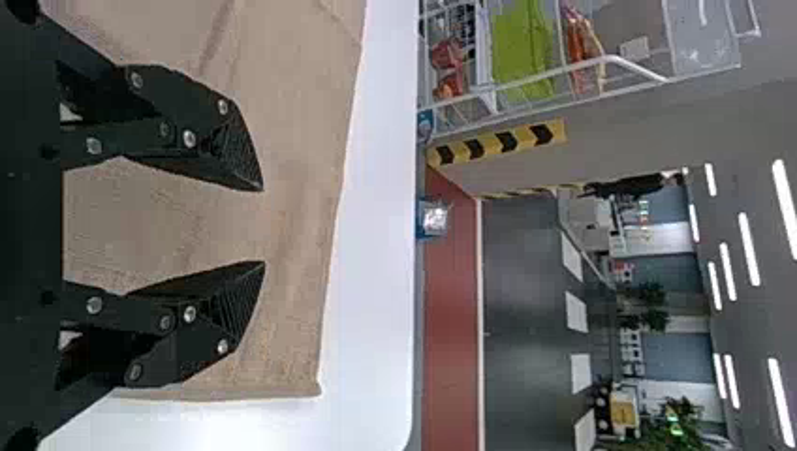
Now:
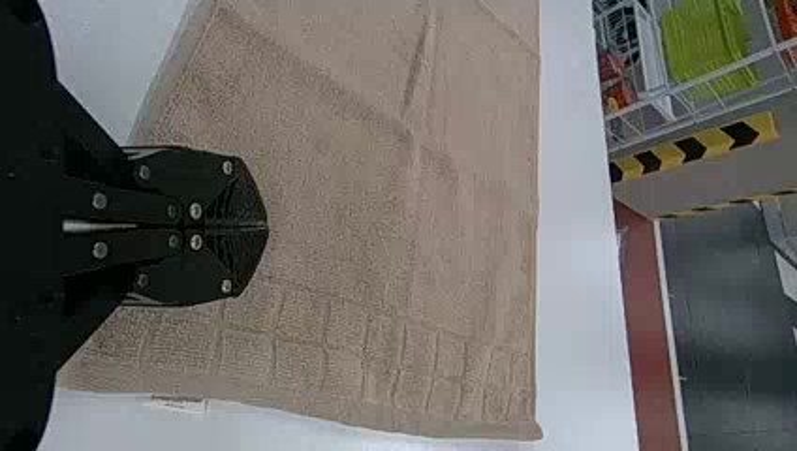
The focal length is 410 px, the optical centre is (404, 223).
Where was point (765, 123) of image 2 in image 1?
[559, 127]
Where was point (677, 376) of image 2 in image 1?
[482, 331]
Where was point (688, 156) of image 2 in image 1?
[504, 148]
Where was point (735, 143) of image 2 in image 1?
[538, 141]
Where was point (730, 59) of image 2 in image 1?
[535, 70]
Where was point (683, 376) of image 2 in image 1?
[486, 331]
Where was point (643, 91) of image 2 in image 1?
[474, 84]
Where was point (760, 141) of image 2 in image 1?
[555, 142]
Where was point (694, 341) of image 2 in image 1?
[497, 303]
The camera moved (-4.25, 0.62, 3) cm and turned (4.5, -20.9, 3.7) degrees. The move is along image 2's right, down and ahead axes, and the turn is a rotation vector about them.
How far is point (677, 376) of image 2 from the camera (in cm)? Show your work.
Same point in image 1: (482, 331)
Lens distortion: small
Without the rotation = (482, 331) rotated by (-4.5, 20.9, -3.7) degrees = (672, 375)
Parallax in x = 672 − 677 = -5 px, too small to triangulate
Estimated depth ≈ 251.5 cm
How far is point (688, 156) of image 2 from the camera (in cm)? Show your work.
Same point in image 1: (504, 148)
Lens distortion: small
Without the rotation = (504, 148) rotated by (-4.5, 20.9, -3.7) degrees = (679, 158)
Parallax in x = 679 − 688 = -9 px, too small to triangulate
Estimated depth ≈ 196.6 cm
